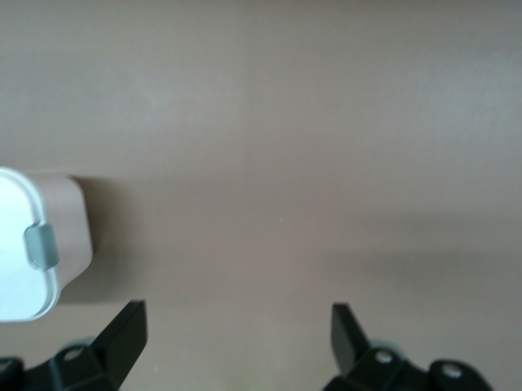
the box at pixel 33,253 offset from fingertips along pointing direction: 11.4 in
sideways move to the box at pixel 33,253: left: 12.6 in
